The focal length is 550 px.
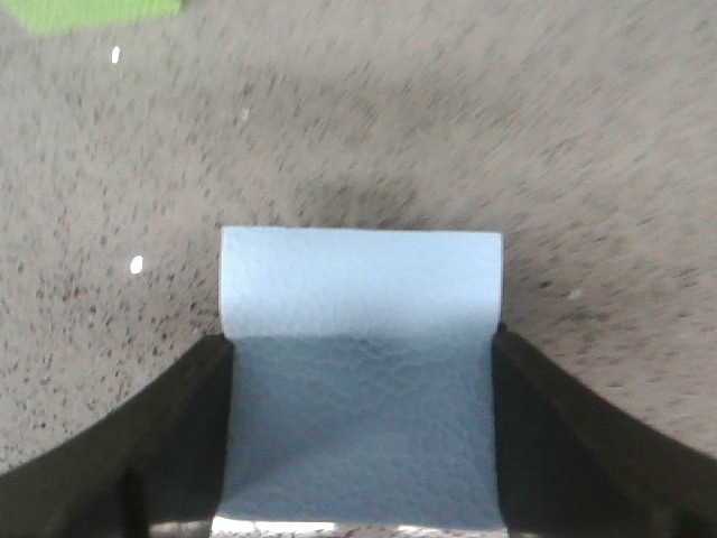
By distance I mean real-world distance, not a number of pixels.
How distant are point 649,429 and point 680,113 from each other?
181 millimetres

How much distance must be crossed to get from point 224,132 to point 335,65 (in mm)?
52

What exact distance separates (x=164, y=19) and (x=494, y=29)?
0.438ft

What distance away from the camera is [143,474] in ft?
0.236

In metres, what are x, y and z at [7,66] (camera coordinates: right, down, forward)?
(-0.141, -0.071, 0.222)

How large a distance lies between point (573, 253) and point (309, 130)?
0.113 m

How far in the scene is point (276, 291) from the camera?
0.370 feet

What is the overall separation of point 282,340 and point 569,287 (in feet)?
0.448

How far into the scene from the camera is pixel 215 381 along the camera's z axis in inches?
3.99

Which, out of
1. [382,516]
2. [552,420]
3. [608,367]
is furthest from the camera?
[608,367]

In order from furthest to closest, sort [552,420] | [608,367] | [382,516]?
[608,367], [382,516], [552,420]

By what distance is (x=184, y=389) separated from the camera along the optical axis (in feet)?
0.299

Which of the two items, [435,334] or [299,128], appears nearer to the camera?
[435,334]

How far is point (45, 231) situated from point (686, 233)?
246 mm

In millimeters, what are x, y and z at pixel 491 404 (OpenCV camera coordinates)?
(26, 32, 110)

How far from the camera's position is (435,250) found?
11.3cm

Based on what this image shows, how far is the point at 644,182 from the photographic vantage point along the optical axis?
0.214 meters

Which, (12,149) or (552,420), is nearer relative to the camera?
(552,420)

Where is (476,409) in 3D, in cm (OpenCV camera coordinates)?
(2.3, 3.3, 11.0)

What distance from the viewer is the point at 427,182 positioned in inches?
8.48

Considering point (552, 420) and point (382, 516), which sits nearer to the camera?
point (552, 420)

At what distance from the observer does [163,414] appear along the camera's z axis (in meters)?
0.083

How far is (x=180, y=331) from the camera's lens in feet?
0.683
